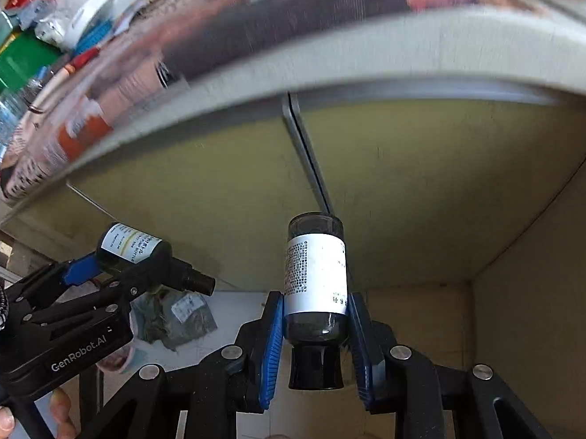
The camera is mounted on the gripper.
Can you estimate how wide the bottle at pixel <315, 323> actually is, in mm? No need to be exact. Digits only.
26
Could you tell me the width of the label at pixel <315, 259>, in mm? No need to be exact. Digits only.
26
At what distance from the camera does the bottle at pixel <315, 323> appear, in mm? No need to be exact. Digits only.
101
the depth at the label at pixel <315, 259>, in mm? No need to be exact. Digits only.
115
